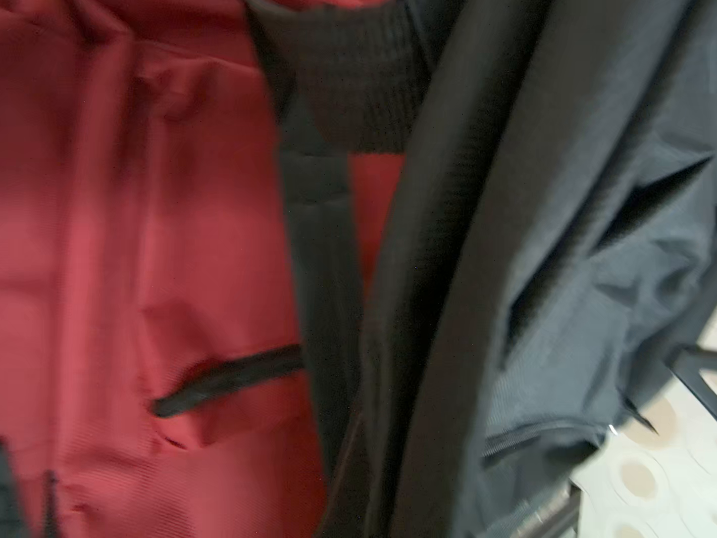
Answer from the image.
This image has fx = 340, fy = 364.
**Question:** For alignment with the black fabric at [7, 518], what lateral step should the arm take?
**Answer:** 140 mm to the left

